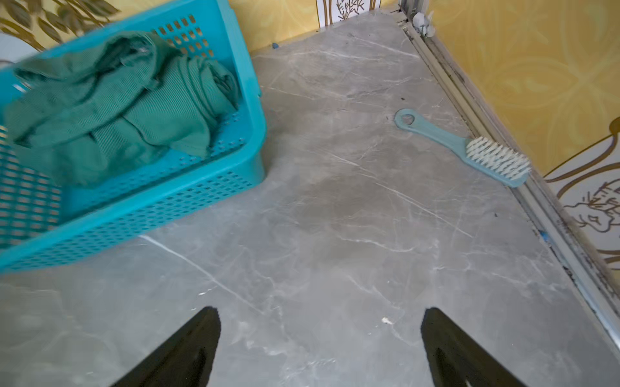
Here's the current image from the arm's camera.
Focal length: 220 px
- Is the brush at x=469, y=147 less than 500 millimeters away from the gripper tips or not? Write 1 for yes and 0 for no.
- 1
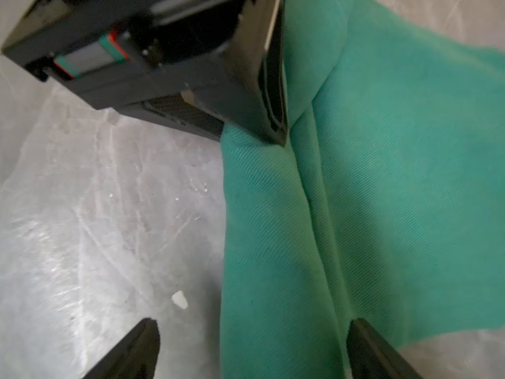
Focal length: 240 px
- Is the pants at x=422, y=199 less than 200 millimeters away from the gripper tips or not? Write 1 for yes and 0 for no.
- 1
